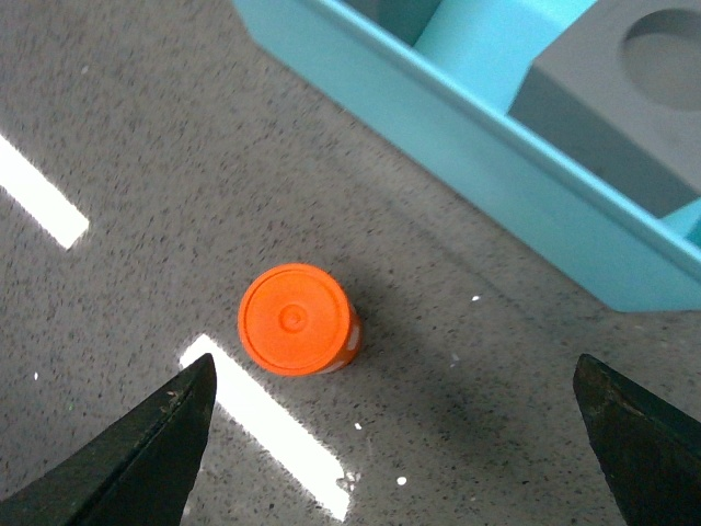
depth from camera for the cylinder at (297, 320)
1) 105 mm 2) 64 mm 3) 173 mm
3

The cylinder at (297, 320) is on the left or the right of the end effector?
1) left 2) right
1

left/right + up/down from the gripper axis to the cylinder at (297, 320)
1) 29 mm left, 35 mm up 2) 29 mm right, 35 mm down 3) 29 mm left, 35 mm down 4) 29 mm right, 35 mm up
3

